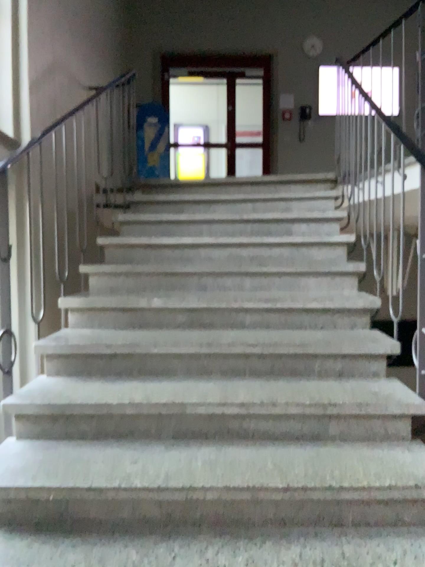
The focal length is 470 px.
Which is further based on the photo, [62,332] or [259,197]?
[259,197]

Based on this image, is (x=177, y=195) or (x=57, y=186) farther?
(x=177, y=195)

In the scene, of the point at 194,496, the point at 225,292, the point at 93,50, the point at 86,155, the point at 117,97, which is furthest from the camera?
the point at 93,50

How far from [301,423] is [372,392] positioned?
1.05ft

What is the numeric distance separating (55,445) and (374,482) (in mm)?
1133

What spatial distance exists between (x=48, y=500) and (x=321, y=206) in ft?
8.41

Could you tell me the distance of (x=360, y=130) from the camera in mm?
2844

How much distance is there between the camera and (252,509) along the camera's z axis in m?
1.54

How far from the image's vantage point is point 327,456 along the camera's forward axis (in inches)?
65.5

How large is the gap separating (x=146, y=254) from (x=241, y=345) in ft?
3.66

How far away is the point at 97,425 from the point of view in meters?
1.84

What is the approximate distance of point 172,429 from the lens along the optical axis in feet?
6.02

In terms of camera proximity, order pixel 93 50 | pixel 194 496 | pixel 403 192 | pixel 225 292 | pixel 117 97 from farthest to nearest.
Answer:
pixel 93 50, pixel 117 97, pixel 225 292, pixel 403 192, pixel 194 496

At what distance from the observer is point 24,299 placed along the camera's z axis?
230 cm

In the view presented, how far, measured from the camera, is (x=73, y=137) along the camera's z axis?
3146mm

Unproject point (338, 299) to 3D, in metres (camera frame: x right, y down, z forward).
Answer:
(0.65, 0.11, 2.41)

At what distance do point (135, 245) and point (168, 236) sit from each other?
9.1 inches

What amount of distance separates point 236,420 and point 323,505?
436 mm

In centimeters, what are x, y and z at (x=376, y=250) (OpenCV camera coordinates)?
(81, -13, 231)

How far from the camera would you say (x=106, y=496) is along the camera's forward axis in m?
1.54

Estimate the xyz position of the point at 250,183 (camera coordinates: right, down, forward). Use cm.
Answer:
(30, -74, 374)

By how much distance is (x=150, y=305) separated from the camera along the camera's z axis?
244 cm

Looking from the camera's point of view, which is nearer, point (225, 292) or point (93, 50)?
point (225, 292)
